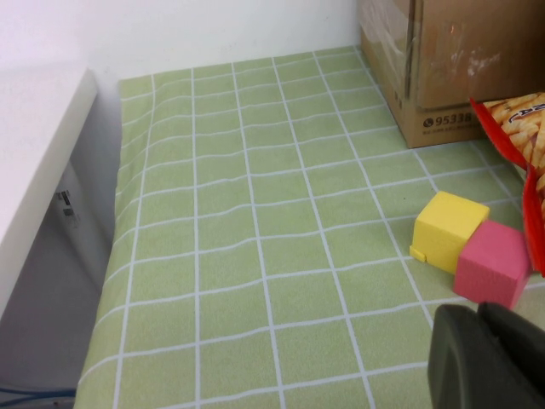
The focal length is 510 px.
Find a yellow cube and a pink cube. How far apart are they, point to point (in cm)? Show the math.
Yellow cube: at (448, 229), depth ~ 33.4 cm
Pink cube: at (491, 263), depth ~ 30.9 cm
Difference across the image ~ 2.6 cm
Depth difference = 33.4 - 30.9 = 2.5 cm
Total distance = sqrt(difference across the image**2 + depth difference**2) = sqrt(2.6**2 + 2.5**2) = 3.6 cm
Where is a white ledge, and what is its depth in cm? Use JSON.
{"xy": [35, 153], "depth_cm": 49.0}
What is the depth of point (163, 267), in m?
0.39
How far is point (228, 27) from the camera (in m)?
0.61
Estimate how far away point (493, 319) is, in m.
0.10
